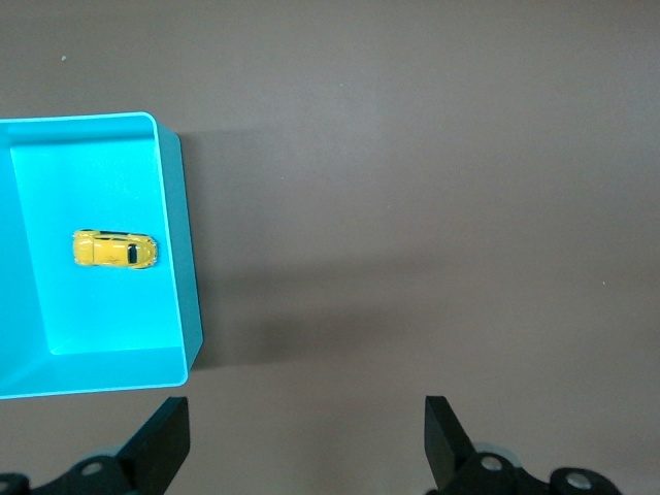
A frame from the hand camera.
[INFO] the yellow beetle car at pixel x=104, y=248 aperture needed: 4.4 cm
